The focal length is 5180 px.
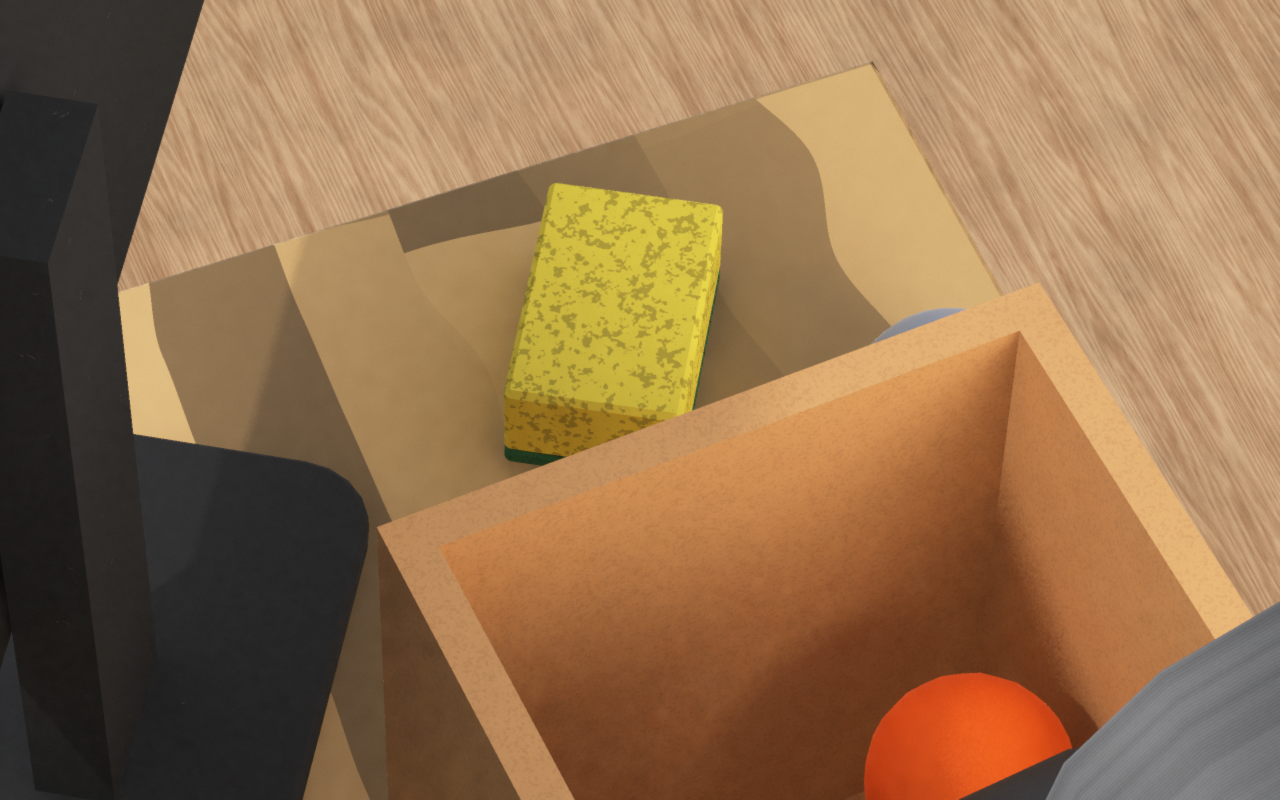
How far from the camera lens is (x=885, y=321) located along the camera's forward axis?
170.4cm

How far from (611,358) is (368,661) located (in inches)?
4.89

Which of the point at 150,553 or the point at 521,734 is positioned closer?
the point at 521,734

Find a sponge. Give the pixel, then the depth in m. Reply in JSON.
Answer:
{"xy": [610, 320], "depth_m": 1.655}

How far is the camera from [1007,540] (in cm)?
149.7

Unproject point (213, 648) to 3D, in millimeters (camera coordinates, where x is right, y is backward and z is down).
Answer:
(-133, -1612, 77)

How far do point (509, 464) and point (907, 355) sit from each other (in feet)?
0.899

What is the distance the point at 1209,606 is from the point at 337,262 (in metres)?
0.435

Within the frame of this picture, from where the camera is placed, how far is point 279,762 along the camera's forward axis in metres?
1.588

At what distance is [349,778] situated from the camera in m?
1.596

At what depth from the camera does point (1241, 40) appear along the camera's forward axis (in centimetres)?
285.0

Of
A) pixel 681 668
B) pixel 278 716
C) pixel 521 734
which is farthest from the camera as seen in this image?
pixel 278 716

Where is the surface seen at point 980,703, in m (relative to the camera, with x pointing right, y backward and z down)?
(0.096, -1.453, 0.085)

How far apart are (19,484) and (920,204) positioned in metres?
0.402

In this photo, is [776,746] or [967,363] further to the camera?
[776,746]

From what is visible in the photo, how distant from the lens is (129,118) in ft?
5.153

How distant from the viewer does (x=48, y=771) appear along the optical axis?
1570 mm

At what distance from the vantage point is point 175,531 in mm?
1637
